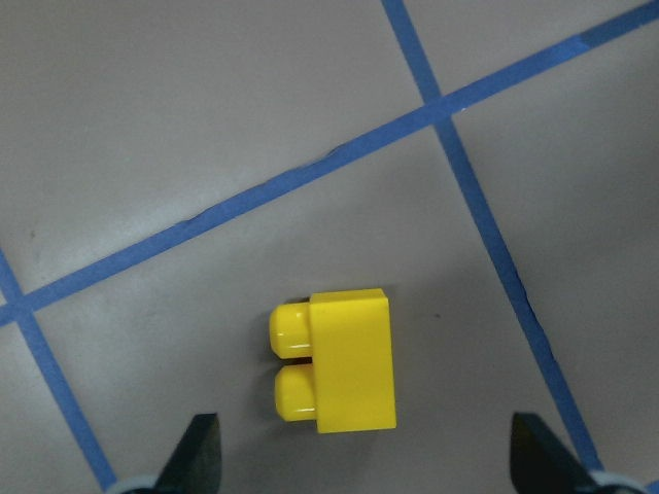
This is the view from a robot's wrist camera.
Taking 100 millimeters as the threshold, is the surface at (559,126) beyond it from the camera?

Yes

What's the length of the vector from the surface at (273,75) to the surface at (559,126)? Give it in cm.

14.8 centimeters

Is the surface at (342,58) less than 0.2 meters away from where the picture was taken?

No

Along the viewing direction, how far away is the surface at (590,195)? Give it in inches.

9.7 inches

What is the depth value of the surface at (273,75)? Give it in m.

0.241 meters

